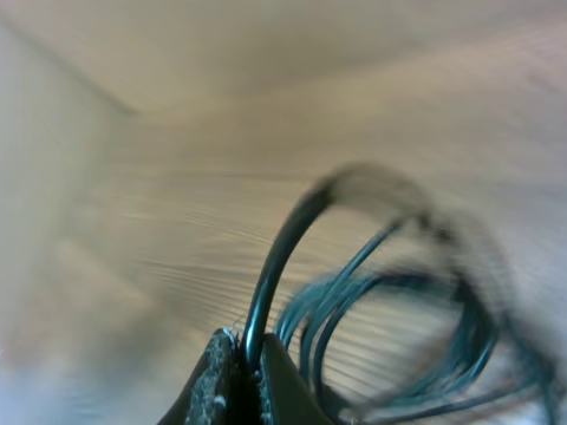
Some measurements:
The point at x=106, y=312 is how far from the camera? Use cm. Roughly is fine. I'd say 61 centimeters.
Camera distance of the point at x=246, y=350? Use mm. About 81 millimeters.
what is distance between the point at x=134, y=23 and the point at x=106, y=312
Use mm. I'd say 473 millimeters.
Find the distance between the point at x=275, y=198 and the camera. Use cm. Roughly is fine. 46 centimeters or so.
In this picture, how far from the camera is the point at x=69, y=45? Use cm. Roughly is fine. About 80 centimeters.
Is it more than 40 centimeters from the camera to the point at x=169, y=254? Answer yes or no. yes
